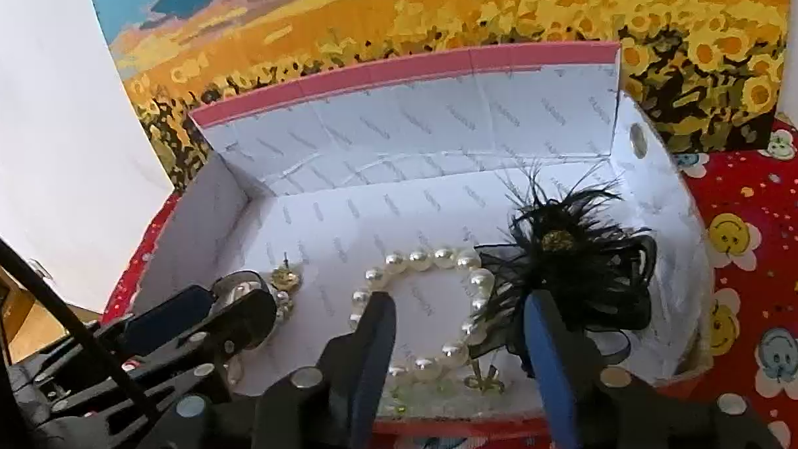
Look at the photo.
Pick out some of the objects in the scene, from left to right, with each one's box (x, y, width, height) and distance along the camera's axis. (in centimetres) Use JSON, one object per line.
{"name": "white cardboard box", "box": [132, 44, 580, 375], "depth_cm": 27.1}
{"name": "pearl bracelet", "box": [349, 247, 146, 137], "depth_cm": 16.7}
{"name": "black feather hair accessory", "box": [469, 173, 188, 203], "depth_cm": 15.3}

